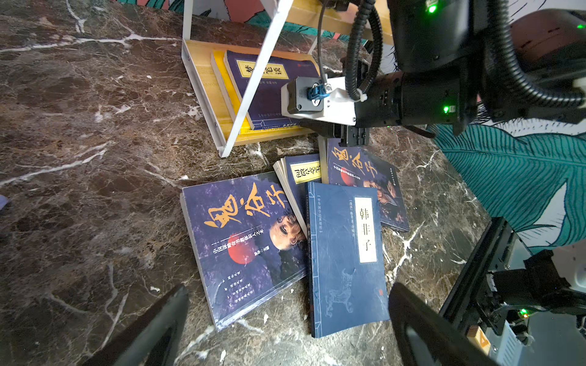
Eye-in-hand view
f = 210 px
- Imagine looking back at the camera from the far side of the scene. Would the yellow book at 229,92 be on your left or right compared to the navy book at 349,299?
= right
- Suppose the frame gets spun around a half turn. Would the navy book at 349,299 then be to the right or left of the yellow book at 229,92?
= left
